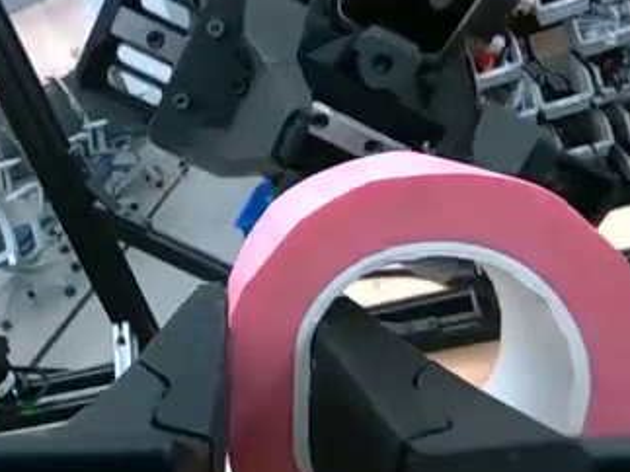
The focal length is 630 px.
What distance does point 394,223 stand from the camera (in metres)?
0.09

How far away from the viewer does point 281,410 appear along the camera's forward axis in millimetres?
92

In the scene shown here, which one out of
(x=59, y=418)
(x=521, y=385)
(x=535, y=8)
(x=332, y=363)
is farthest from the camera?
(x=535, y=8)

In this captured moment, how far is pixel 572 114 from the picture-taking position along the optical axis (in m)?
2.14

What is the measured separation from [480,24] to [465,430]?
195mm

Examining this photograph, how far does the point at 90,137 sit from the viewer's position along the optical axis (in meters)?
4.58

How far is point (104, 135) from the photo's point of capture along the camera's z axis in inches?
184.72

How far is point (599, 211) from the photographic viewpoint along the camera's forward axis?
236 mm

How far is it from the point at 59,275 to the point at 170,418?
13.370ft

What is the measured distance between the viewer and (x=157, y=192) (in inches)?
181.96

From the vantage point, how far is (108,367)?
75.6 cm

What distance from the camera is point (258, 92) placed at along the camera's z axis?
0.20 metres

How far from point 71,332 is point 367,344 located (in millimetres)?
3354

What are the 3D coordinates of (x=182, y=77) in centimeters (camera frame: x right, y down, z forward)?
(-4.2, -5.0, 19.3)

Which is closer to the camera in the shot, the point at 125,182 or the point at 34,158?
the point at 34,158

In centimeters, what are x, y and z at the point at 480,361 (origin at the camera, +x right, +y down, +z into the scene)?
(14.1, 10.9, 59.7)

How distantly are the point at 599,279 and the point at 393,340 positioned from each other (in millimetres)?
35

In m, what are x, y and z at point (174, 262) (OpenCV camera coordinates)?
(-0.139, 0.026, 0.610)

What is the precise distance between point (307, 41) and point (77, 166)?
42.3 cm

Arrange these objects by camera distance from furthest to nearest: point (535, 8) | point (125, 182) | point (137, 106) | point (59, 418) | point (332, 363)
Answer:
point (125, 182) > point (535, 8) > point (59, 418) > point (137, 106) > point (332, 363)

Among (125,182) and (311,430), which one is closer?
(311,430)

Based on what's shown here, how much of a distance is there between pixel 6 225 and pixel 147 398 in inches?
145.50

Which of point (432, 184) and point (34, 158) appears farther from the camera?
point (34, 158)
